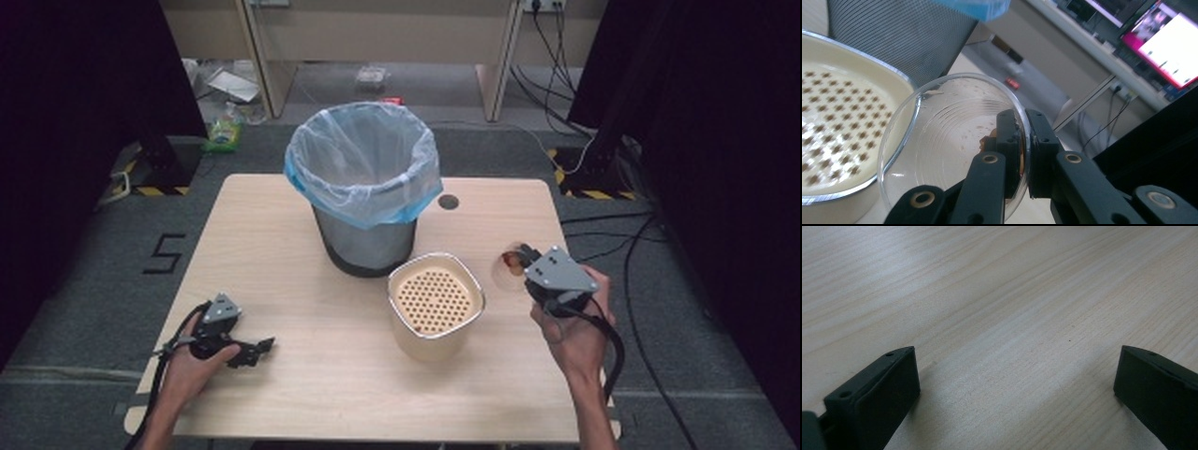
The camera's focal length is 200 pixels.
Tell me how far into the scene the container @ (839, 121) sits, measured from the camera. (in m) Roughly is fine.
I'd estimate 0.17 m.
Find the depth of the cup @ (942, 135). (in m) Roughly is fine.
I'd estimate 0.15 m.
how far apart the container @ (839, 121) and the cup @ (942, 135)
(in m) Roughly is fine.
Close to 0.09 m.
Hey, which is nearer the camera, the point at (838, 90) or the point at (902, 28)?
Should be the point at (838, 90).
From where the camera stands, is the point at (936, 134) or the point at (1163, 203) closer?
The point at (1163, 203) is nearer the lens.
